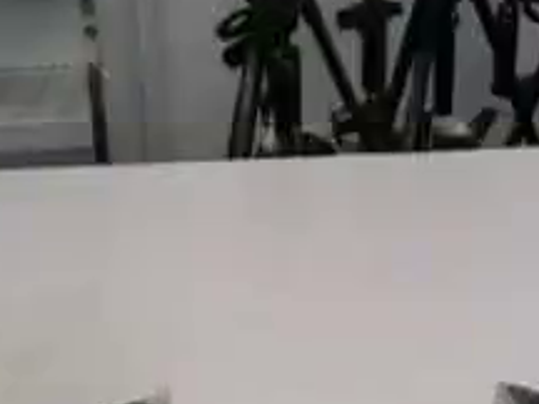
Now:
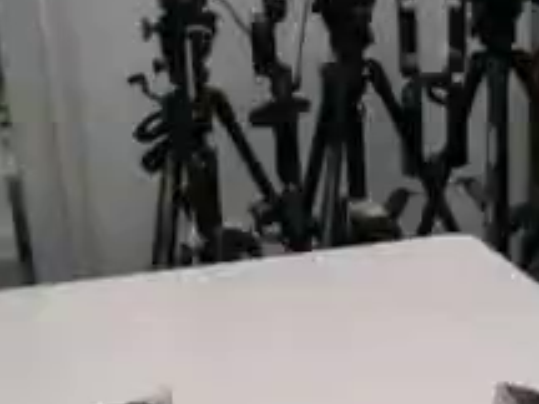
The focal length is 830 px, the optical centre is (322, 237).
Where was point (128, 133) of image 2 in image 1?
[211, 28]
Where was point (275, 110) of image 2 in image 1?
[364, 13]
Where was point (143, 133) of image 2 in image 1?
[225, 30]
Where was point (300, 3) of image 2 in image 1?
out of view
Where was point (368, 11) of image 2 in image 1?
out of view
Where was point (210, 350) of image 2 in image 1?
[282, 244]
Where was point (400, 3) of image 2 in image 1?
out of view
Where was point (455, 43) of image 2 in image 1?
out of view
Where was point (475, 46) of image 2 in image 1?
out of view
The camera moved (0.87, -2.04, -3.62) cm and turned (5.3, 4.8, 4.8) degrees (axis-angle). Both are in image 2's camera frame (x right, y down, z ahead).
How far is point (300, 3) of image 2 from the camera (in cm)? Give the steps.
Same point in image 1: out of view, so can't triangulate
Estimated depth: about 143.4 cm
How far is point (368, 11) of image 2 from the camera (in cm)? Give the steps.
Same point in image 1: out of view, so can't triangulate
Estimated depth: about 133.8 cm
